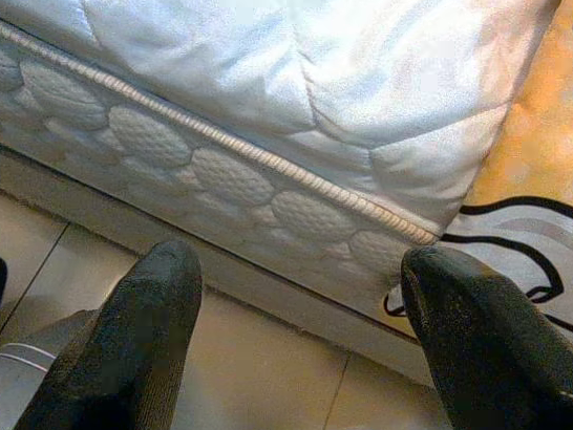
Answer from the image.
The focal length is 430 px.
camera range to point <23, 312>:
25 inches
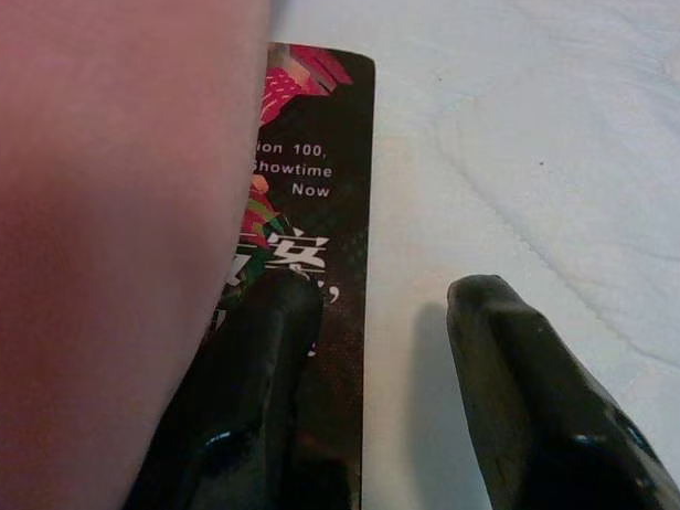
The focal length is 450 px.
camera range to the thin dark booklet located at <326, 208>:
5 inches
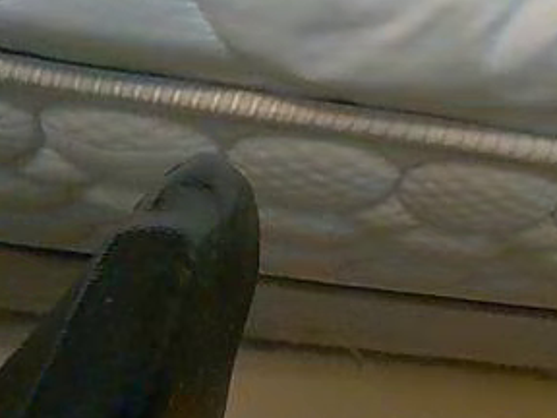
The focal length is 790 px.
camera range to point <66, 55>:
11 inches
